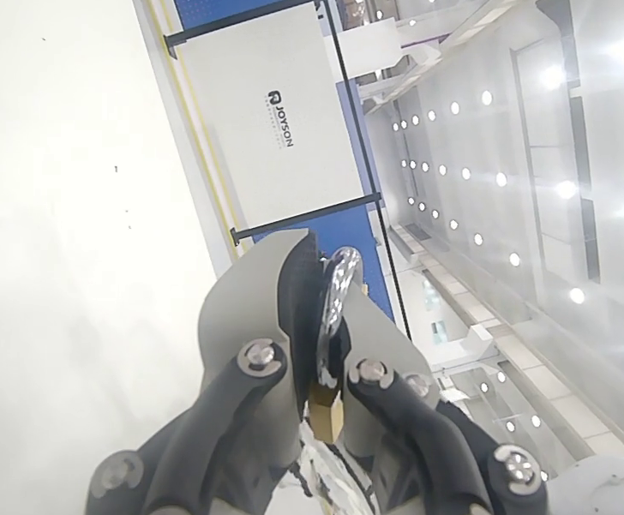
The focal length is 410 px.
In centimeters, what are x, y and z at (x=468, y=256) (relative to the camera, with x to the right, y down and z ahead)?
(278.3, -1.7, 715.8)

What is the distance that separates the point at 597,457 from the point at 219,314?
2.085 feet

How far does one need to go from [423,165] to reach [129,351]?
753.2 cm

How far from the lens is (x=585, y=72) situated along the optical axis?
4399mm

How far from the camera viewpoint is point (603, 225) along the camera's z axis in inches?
185.51

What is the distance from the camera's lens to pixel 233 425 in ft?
0.255

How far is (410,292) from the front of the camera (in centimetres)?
696.5

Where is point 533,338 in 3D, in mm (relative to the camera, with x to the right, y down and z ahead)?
(3397, 1247, 6037)

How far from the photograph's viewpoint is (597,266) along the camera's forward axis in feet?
16.096

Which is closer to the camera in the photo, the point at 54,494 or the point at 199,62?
the point at 54,494

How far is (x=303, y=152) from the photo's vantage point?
290.3cm

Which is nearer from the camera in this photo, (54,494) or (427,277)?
(54,494)

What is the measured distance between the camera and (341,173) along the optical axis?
2.936 metres

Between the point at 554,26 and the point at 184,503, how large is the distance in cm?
607.1

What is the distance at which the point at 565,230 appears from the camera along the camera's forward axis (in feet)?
17.221

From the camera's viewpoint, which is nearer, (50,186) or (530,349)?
(50,186)

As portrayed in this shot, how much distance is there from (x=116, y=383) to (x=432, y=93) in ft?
25.226
